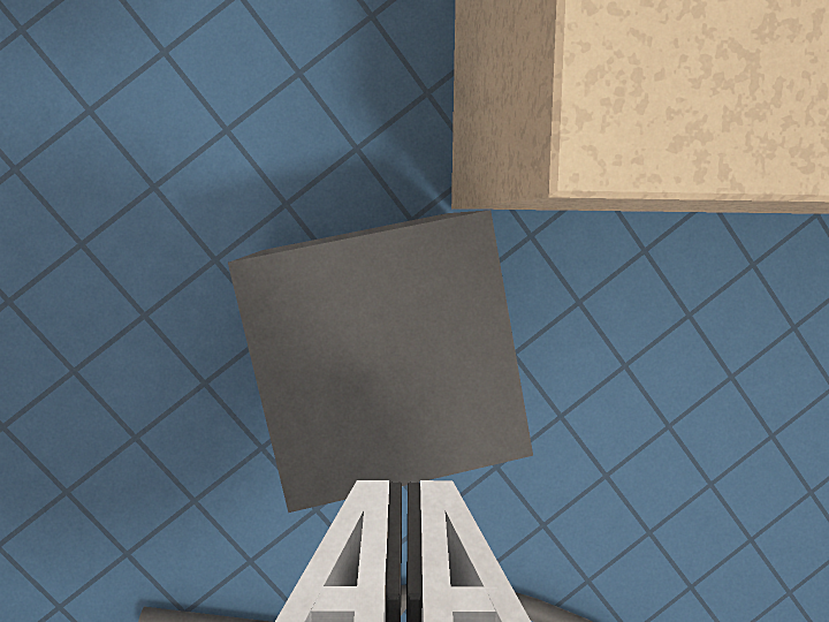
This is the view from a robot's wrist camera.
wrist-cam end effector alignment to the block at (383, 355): Left by 0.4 cm, up by 0.7 cm
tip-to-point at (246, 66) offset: Left by 3.4 cm, up by 4.4 cm, forward by 8.6 cm
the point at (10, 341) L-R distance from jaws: Left by 8.6 cm
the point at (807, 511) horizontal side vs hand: Right
